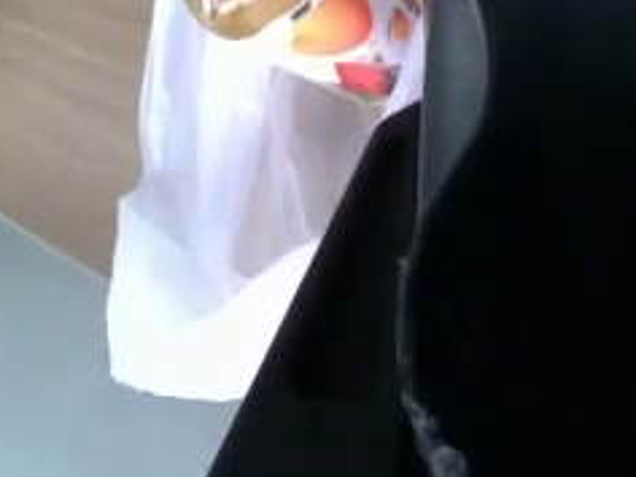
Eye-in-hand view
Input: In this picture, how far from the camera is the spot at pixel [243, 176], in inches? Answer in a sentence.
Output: The depth of the spot at pixel [243, 176] is 18.6 inches.
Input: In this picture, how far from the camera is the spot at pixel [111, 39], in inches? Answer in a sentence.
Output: The depth of the spot at pixel [111, 39] is 24.0 inches.
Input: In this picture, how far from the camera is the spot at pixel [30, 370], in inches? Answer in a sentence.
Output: The depth of the spot at pixel [30, 370] is 66.5 inches.
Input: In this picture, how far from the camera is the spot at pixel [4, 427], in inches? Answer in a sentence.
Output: The depth of the spot at pixel [4, 427] is 66.9 inches.
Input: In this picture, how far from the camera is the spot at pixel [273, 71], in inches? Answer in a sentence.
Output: The depth of the spot at pixel [273, 71] is 18.4 inches.
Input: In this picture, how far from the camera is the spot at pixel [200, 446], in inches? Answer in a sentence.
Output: The depth of the spot at pixel [200, 446] is 56.4 inches.
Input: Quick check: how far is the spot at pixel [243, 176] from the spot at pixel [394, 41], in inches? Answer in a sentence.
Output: Taking depth into account, the spot at pixel [243, 176] and the spot at pixel [394, 41] are 4.2 inches apart.
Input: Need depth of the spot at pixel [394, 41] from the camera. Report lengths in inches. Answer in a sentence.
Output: The distance between the camera and the spot at pixel [394, 41] comes out to 17.0 inches.
